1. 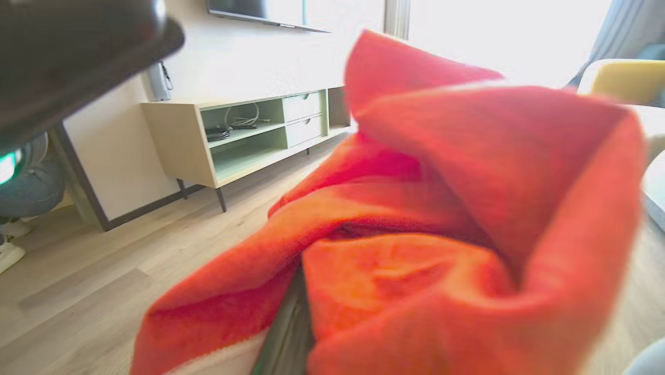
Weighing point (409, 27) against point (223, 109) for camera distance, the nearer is point (223, 109).
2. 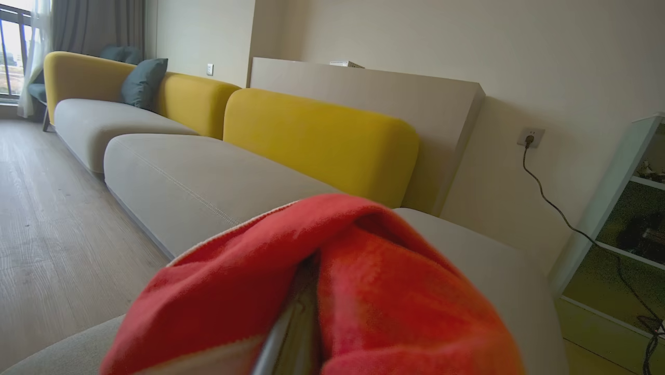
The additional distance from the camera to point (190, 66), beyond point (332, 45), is 0.4m.
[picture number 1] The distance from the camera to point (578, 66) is 2.5m.
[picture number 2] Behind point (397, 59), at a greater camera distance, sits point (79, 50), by 0.8m.
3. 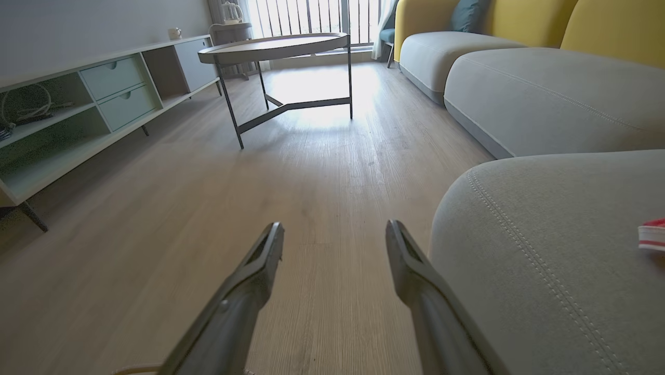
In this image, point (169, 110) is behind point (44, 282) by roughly 1.4m.
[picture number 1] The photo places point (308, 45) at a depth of 2.0m.
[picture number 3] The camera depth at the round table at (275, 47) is 1.1m.
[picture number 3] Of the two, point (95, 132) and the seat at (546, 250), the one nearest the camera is the seat at (546, 250).
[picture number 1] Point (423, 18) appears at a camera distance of 3.1m.
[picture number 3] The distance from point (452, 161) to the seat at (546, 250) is 0.9m.
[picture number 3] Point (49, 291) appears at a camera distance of 0.7m.
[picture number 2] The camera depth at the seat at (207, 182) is 0.7m.
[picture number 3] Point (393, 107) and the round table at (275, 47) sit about 0.8m from each other.
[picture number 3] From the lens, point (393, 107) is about 1.6m away.
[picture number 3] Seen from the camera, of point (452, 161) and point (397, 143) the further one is point (397, 143).
